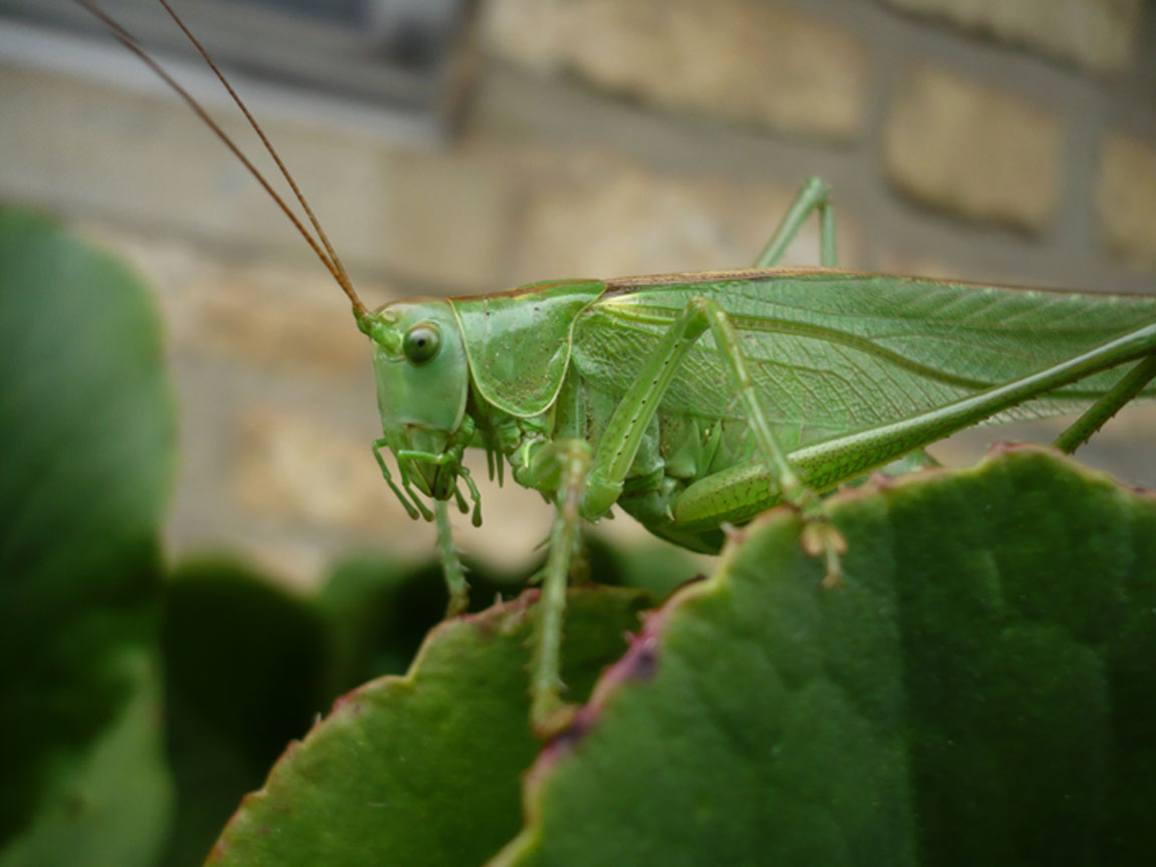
Looking through the camera, the stone block near (650, 221) is about 78.4cm away.
Measured from the camera, the spot at pixel (38, 644) is 38.0cm away.
The real-world distance between the spot at pixel (1065, 621) and the stone block near (650, 221) is approximately 56.3cm.
The camera is separated from the spot at pixel (852, 567) by 24.5cm.
The distance between the lens and the spot at pixel (1120, 559) is 24.7cm.
